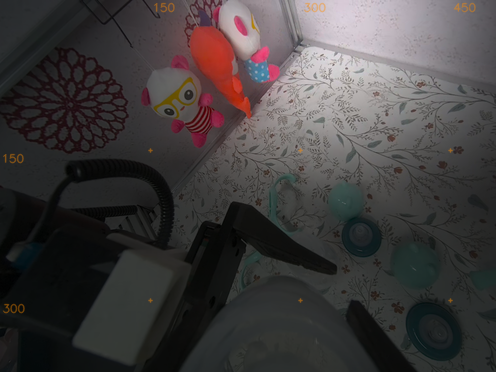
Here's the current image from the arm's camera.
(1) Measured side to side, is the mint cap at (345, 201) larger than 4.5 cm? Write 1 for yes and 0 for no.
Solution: 1
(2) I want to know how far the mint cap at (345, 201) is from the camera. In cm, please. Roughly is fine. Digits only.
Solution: 40
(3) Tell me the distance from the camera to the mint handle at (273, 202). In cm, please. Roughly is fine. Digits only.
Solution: 44
